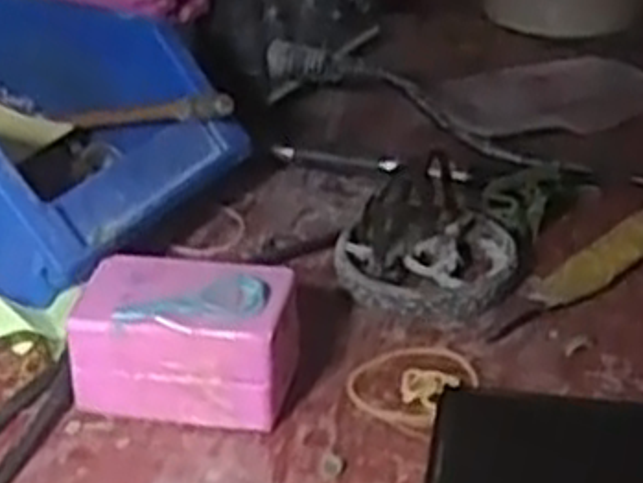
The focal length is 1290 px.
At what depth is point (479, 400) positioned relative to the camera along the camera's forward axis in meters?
0.393

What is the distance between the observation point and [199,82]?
535 mm

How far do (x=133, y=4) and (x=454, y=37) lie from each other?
0.223 meters

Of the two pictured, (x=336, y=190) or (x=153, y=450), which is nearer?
(x=153, y=450)

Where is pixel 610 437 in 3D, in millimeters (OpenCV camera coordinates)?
(86, 59, 386)

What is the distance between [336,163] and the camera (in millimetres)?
573

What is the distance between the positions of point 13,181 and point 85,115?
11.6 cm

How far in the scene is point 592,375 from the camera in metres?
0.445

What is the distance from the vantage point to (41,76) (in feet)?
1.881

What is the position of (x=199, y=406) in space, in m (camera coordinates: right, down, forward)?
(-0.039, 0.053, 0.419)

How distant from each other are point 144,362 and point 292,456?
56mm

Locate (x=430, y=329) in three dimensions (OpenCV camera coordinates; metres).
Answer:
(0.040, 0.032, 0.472)

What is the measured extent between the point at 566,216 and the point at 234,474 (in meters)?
0.206

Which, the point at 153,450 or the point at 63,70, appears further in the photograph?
the point at 63,70

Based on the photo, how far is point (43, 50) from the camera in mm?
569

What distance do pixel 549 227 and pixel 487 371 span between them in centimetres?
11.1

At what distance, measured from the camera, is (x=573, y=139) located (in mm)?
593

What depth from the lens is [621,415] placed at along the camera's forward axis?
393 mm

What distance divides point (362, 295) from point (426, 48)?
0.257m

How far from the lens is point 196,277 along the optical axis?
43.5 centimetres
